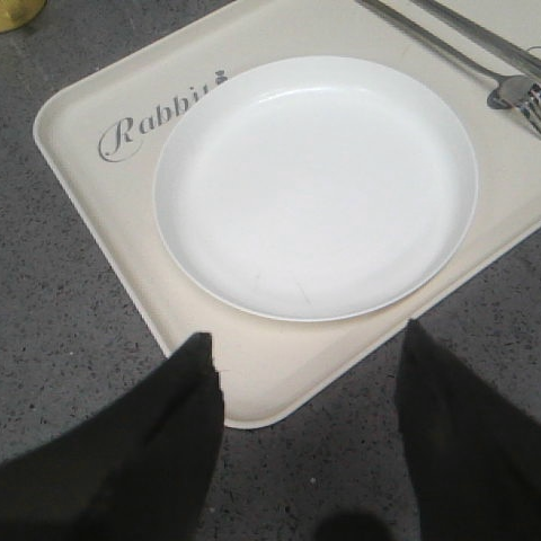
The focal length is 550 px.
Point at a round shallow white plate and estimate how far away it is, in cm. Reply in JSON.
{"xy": [317, 183], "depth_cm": 33.2}
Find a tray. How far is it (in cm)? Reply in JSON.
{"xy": [102, 132], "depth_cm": 36.6}
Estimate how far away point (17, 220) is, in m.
0.337
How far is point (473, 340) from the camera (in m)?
0.279
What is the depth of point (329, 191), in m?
0.328
